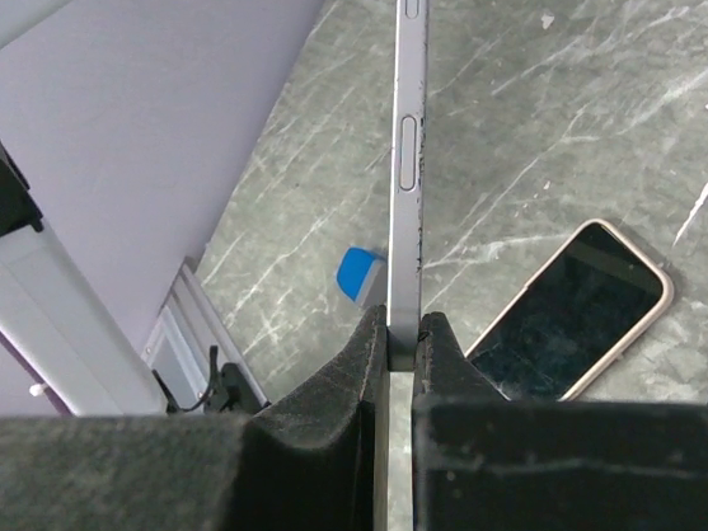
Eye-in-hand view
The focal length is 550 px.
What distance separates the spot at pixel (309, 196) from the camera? Looks like 59.9 cm.
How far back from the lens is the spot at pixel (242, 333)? 64.7 cm.
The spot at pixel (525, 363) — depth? Estimated at 35.7 cm.
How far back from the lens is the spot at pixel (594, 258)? The depth is 33.3 cm.
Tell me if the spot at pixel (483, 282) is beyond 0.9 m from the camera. no
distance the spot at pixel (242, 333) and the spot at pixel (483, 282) 33.1 cm
